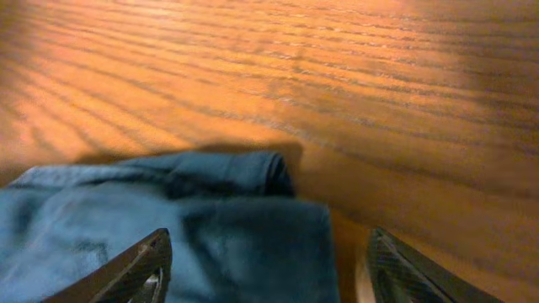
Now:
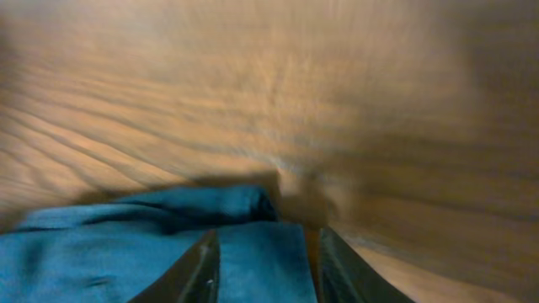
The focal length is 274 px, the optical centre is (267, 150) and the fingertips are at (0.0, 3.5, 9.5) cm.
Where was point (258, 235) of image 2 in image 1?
[273, 212]
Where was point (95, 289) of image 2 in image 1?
[87, 251]
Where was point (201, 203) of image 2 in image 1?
[211, 170]
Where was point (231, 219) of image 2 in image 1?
[243, 188]
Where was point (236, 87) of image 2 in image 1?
[257, 51]
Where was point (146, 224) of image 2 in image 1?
[150, 188]
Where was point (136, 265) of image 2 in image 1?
[133, 229]
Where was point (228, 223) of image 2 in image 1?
[240, 192]
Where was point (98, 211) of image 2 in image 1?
[97, 173]
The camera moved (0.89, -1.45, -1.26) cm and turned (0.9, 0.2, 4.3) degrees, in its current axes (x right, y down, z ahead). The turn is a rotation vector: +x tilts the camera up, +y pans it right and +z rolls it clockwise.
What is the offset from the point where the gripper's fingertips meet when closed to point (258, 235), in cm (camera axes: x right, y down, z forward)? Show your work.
Match in image 1: (273, 212)
Lens distortion: small
Corrected for the turn = (273, 212) rotated by (-0.9, -0.2, -4.3) degrees = (277, 216)
Parallax in x = 277 − 258 = 19 px
Pixels from centre = 277 − 267 = 10 px
Depth = (focal length × move right − pixels from centre × move ahead) / parallax = (274 × 0.89 − 10 × (-1.26)) / 19 = (243.86 − (-12.6)) / 19 = 256.46 / 19 = 13.5 cm
Right of the camera = (x − centre x) × depth / focal length = (258 − 267) × 13.5 / 274 = -0.4 cm
Down from the camera = (y − centre y) × depth / focal length = (235 − 150) × 13.5 / 274 = 4.2 cm
Offset = (right, down, depth) − fingertips = (-0.4, 4.2, 13.5) − (0.0, 3.5, 9.5) = (-0.4, 0.7, 4.0) cm
Between the fingers? no
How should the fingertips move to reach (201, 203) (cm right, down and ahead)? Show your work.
Match in image 1: (211, 170)
Lens distortion: small
Corrected for the turn = (211, 170) rotated by (-0.9, -0.2, -4.3) degrees = (212, 179)
Parallax in y = 179 − 203 = -24 px
Pixels from centre = 179 − 150 = 29 px
Depth = (focal length × move down − pixels from centre × move ahead) / parallax = (274 × (-1.45) − 29 × (-1.26)) / (-24) = (-397.3 − (-36.54)) / (-24) = -360.76 / (-24) = 15.0 cm
Right of the camera = (x − centre x) × depth / focal length = (201 − 267) × 15.0 / 274 = -3.6 cm
Down from the camera = (y − centre y) × depth / focal length = (203 − 150) × 15.0 / 274 = 2.9 cm
Offset = (right, down, depth) − fingertips = (-3.6, 2.9, 15.0) − (0.0, 3.5, 9.5) = (-3.6, -0.6, 5.5) cm
Between the fingers? no
